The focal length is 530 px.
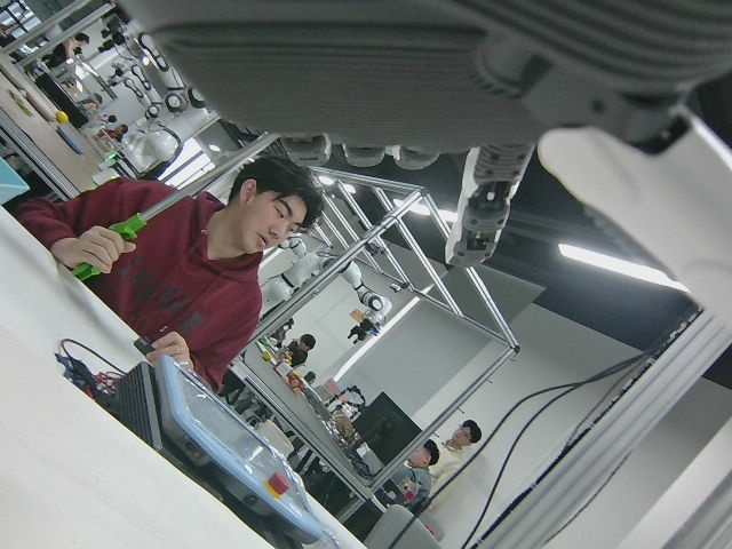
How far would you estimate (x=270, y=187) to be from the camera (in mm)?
1283

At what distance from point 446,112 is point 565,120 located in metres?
0.021

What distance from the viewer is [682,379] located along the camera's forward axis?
0.782 metres

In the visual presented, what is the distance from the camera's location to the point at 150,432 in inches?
24.09

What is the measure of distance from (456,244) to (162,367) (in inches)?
24.33

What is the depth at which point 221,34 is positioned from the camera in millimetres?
84

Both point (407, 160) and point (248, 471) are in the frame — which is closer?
point (407, 160)

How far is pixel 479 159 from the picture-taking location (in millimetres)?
190

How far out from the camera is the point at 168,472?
49.8 centimetres

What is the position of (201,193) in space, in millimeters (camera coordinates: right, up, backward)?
(-421, 199, -1341)

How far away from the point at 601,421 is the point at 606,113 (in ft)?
2.675

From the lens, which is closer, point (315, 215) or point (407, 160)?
point (407, 160)

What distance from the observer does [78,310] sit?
0.924 metres

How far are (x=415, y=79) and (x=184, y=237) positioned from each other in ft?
4.101

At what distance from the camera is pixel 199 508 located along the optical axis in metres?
0.497

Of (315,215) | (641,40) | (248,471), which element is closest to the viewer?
(641,40)

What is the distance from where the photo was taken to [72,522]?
0.320m

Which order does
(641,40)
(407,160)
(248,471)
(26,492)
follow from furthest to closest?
(248,471) > (26,492) > (407,160) > (641,40)

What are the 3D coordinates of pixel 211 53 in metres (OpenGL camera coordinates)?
(-0.026, 0.036, -0.087)

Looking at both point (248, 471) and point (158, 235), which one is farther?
point (158, 235)

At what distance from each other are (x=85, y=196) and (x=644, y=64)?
51.76 inches

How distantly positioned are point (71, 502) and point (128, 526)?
0.171ft

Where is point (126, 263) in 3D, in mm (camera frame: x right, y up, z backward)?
(-543, 19, -1189)
